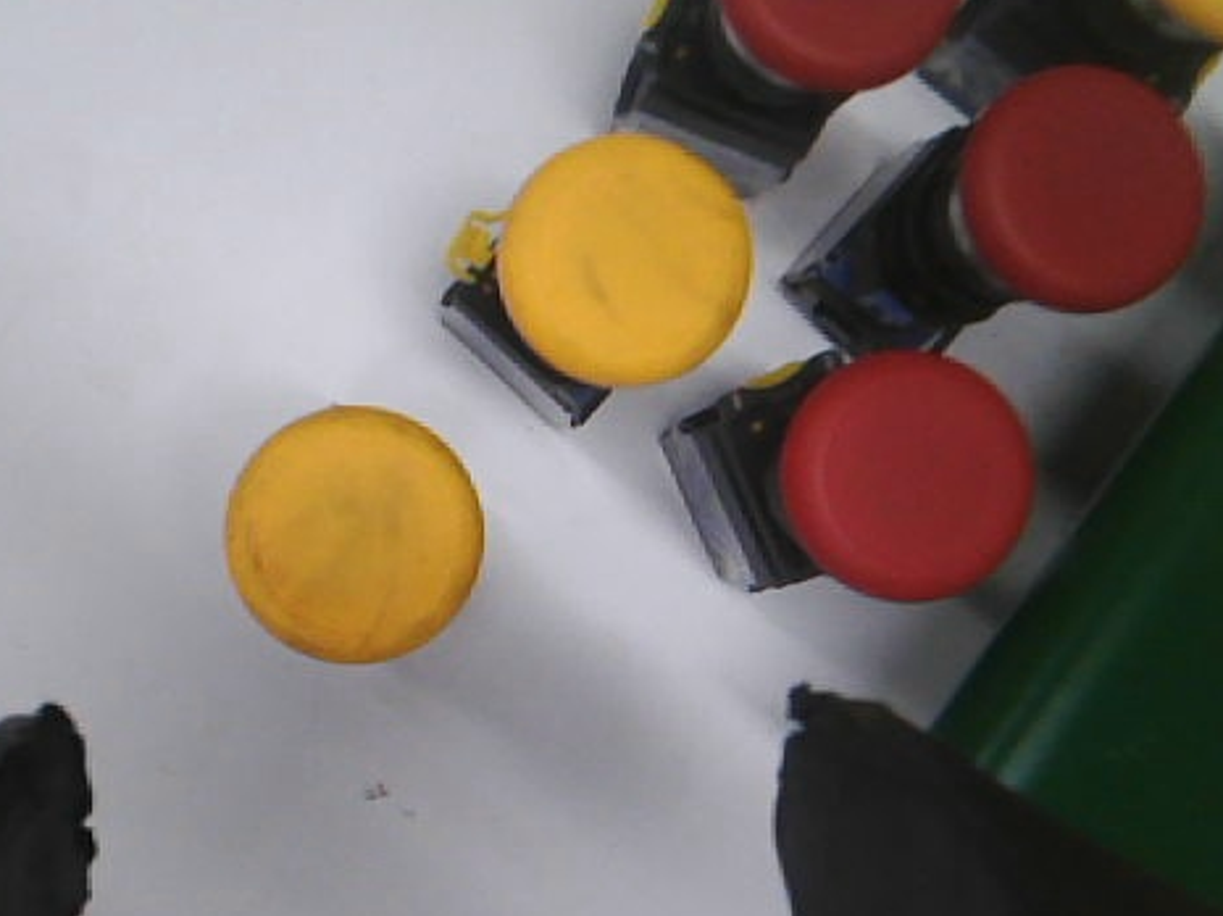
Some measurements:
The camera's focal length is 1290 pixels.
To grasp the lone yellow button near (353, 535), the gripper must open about 3.9 centimetres.
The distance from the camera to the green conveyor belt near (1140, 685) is 20.8 centimetres.
